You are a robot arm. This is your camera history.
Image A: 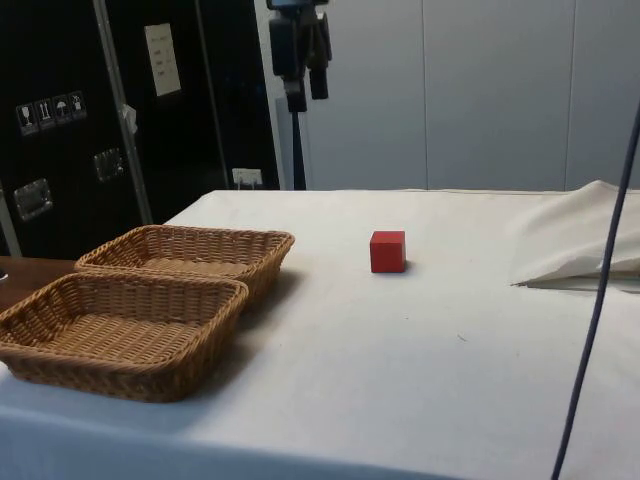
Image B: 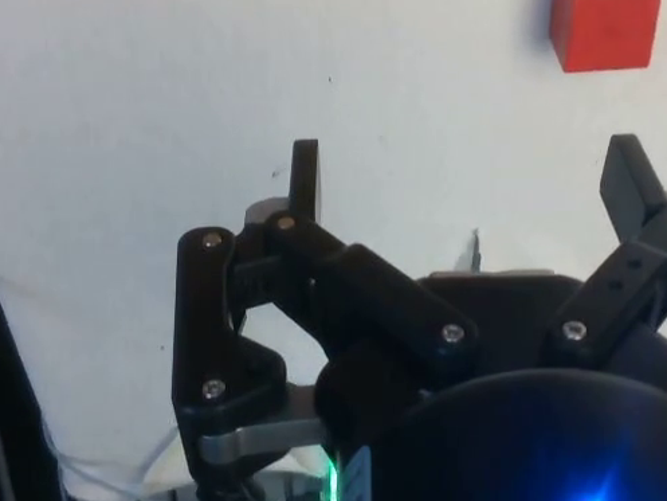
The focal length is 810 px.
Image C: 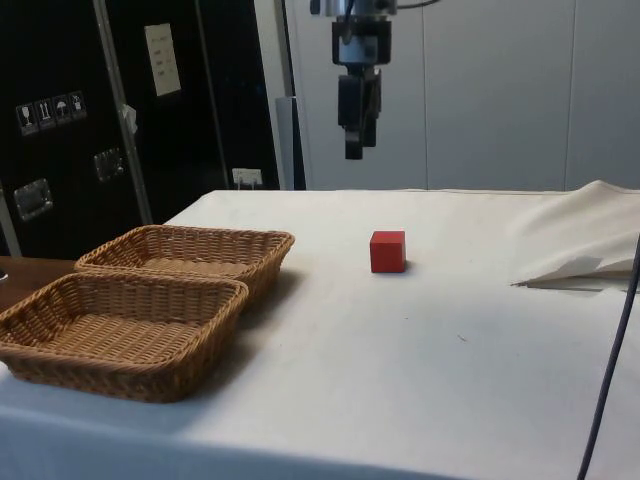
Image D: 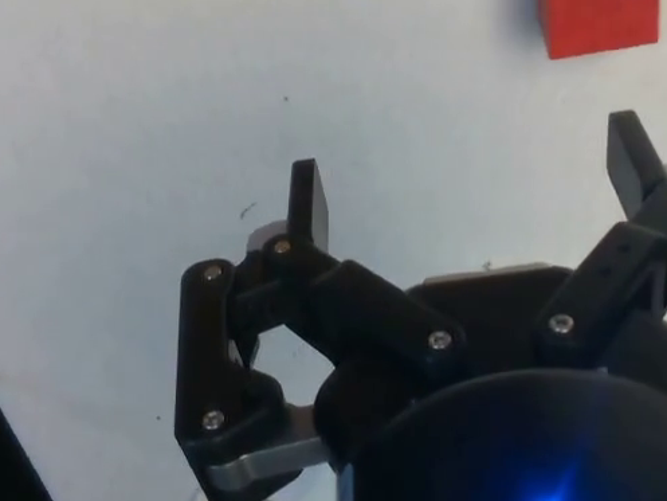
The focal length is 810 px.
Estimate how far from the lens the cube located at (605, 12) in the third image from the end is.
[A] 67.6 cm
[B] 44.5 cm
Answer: [B] 44.5 cm
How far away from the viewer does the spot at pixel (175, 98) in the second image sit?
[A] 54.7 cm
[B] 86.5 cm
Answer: [A] 54.7 cm
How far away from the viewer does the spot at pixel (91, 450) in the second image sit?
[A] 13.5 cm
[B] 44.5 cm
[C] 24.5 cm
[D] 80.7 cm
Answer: [D] 80.7 cm
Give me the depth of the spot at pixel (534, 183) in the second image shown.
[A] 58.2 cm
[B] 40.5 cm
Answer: [A] 58.2 cm
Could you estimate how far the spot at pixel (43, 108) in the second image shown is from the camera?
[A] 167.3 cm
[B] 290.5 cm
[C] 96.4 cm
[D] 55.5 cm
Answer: [D] 55.5 cm
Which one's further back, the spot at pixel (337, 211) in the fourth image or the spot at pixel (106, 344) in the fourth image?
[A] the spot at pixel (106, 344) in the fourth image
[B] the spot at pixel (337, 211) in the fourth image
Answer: [A] the spot at pixel (106, 344) in the fourth image
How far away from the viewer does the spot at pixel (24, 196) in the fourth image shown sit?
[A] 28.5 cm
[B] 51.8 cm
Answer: [B] 51.8 cm
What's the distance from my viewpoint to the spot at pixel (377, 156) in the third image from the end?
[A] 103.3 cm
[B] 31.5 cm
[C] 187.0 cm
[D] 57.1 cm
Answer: [D] 57.1 cm
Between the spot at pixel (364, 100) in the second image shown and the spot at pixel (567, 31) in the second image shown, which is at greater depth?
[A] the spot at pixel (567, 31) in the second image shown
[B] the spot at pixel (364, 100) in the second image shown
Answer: [B] the spot at pixel (364, 100) in the second image shown
